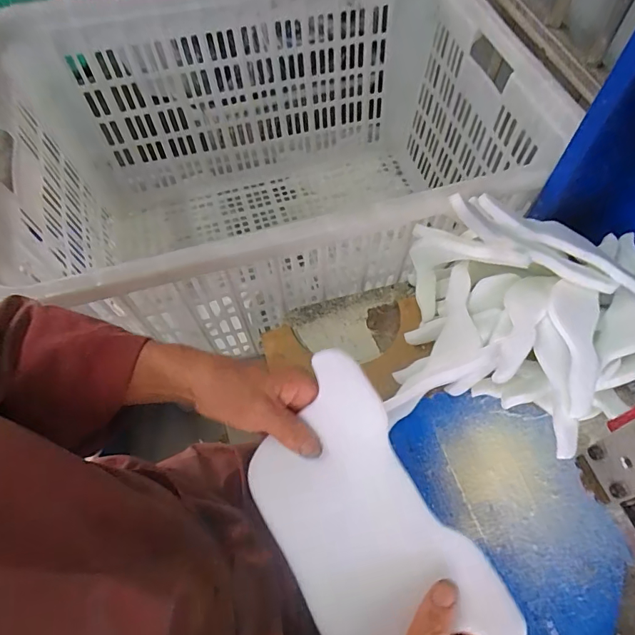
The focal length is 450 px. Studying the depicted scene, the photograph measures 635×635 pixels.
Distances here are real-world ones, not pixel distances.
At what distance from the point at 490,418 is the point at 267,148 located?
84.1 cm

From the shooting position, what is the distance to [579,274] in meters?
0.500

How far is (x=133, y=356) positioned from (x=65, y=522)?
4.92 inches

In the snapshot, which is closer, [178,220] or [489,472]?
[489,472]

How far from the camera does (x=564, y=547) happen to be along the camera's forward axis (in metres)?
0.458

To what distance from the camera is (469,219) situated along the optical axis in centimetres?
43.9

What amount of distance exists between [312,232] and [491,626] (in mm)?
396

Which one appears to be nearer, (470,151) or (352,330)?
(352,330)

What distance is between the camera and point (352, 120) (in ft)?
3.335

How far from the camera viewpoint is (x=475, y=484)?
49.4cm

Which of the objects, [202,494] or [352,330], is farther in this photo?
[352,330]

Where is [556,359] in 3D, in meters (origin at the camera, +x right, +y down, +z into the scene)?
(0.275, 0.049, 0.497)

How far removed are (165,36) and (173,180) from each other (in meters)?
0.342

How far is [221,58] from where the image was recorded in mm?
862

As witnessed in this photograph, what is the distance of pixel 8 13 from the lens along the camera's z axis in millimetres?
745

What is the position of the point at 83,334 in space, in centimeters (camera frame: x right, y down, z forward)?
(-17.9, 1.4, 36.2)

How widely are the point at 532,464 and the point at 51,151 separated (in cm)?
87.2

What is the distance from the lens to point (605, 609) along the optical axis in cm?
42.9

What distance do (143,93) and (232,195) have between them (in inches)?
10.10

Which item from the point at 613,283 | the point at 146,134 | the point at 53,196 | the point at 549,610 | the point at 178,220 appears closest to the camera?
the point at 549,610

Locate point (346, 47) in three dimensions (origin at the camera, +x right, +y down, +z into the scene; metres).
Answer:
(0.059, -0.524, 0.891)

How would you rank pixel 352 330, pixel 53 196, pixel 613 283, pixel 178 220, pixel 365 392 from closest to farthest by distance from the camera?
pixel 365 392
pixel 613 283
pixel 352 330
pixel 53 196
pixel 178 220

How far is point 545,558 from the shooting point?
45.2cm
